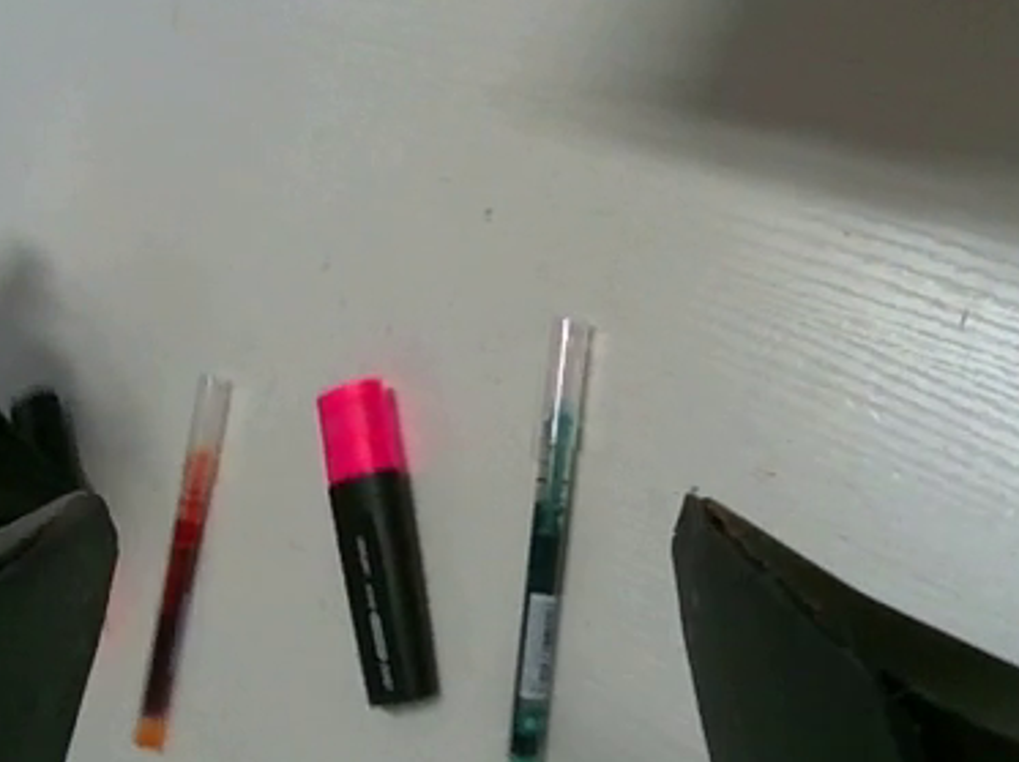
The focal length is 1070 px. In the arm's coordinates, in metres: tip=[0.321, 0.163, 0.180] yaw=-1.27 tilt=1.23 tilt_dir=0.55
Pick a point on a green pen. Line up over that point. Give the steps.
Green pen: pixel (566, 372)
Where the gripper would land: (768, 604)
Offset right in the image ≈ -0.056 m
Offset up in the image ≈ 0.071 m
Image right, in the arm's axes = (cos(yaw), sin(yaw)) = (cos(-1.27), sin(-1.27)) = (0.296, -0.955)
Image up, in the arm's axes = (-sin(yaw), cos(yaw)) = (0.955, 0.296)
Move = offset right * image right + offset up * image up = -0.056 * (0.296, -0.955) + 0.071 * (0.955, 0.296) = (0.051, 0.074) m
Goal = tip + move = (0.321, 0.163) + (0.051, 0.074) = (0.372, 0.237) m
Length of the move = sqrt(0.051^2 + 0.074^2) = 0.090 m
Already lined up (within 0.02 m)? 0.090 >= 0.02, so no
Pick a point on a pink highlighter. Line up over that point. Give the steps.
Pink highlighter: pixel (361, 419)
Where the gripper would land: (768, 604)
Offset right in the image ≈ -0.126 m
Offset up in the image ≈ 0.063 m
Image right, in the arm's axes = (cos(yaw), sin(yaw)) = (cos(-1.27), sin(-1.27)) = (0.296, -0.955)
Image up, in the arm's axes = (-sin(yaw), cos(yaw)) = (0.955, 0.296)
Move = offset right * image right + offset up * image up = -0.126 * (0.296, -0.955) + 0.063 * (0.955, 0.296) = (0.023, 0.139) m
Goal = tip + move = (0.321, 0.163) + (0.023, 0.139) = (0.344, 0.302) m
Length of the move = sqrt(0.023^2 + 0.139^2) = 0.141 m
Already lined up (within 0.02 m)? 0.141 >= 0.02, so no
